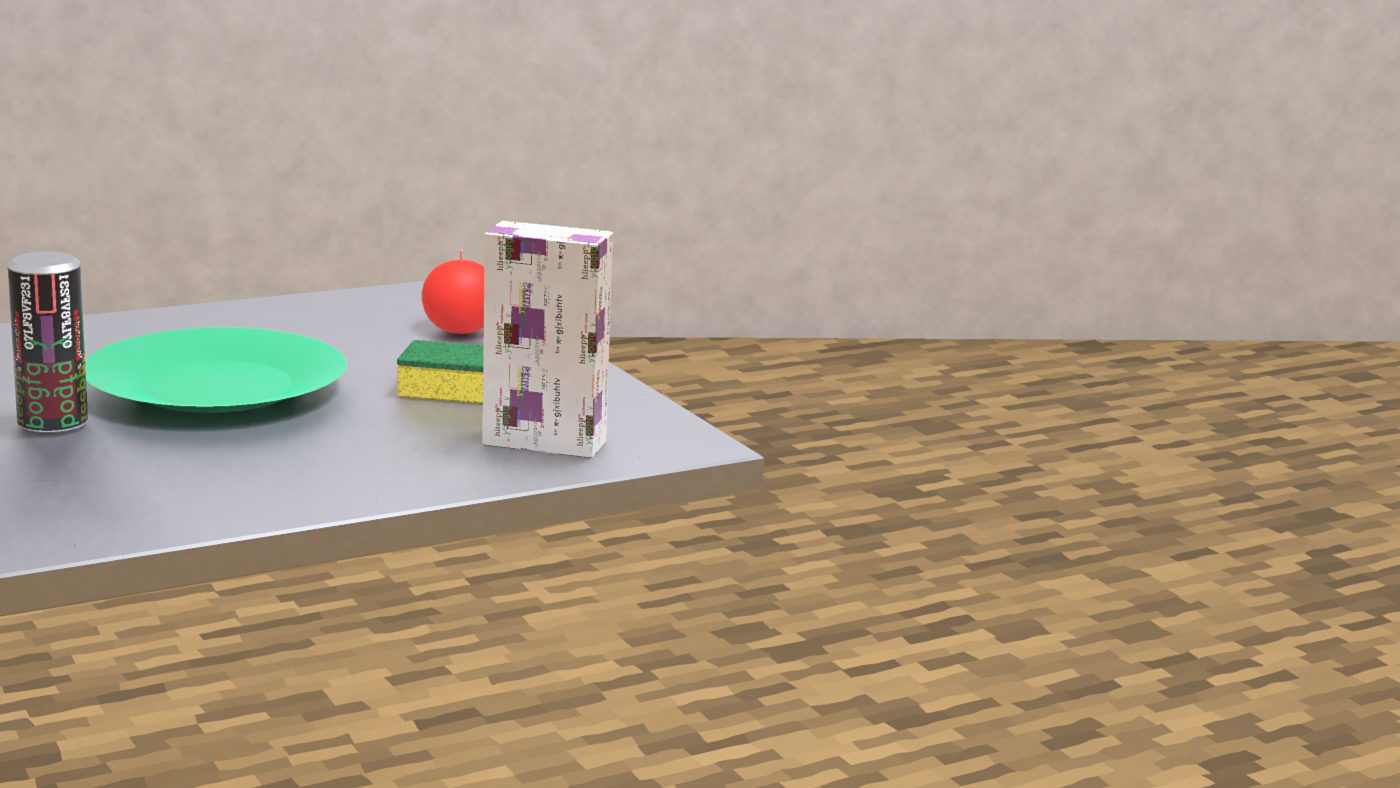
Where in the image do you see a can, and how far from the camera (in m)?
(48, 342), 1.603 m

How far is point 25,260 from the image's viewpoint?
1.60m

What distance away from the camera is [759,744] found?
2737 millimetres

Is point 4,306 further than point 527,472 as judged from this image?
Yes

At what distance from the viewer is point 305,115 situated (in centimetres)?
419.1

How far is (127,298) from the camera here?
426.3 cm

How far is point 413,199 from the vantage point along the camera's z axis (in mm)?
4273

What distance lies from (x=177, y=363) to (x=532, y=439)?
1.166 ft

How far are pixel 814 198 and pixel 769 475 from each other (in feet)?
2.94

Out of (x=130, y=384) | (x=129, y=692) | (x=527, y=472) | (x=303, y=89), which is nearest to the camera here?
(x=527, y=472)

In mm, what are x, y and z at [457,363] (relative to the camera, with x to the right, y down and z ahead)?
(-199, -25, 1737)

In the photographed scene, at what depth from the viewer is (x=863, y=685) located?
291.4cm

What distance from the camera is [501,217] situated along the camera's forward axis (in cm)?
430.7

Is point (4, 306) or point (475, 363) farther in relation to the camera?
point (4, 306)

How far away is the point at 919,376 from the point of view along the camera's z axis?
13.962 ft

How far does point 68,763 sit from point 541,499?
129.1 centimetres

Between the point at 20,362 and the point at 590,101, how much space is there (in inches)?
107.04

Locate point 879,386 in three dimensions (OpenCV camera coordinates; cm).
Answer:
(35.5, -1.5, 418.2)

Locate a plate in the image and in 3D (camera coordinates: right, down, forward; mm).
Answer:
[214, 368], at (-410, -22, 1790)
